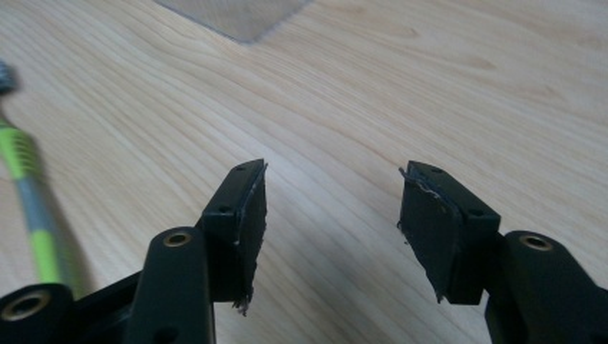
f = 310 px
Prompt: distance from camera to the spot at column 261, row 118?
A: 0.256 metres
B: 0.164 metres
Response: B

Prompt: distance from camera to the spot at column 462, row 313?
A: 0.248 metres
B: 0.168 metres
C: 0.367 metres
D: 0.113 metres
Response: D

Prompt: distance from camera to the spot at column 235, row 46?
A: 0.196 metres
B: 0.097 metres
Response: A

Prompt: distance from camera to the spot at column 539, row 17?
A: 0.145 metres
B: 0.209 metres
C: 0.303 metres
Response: B

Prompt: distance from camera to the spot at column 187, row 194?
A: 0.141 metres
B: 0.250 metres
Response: A

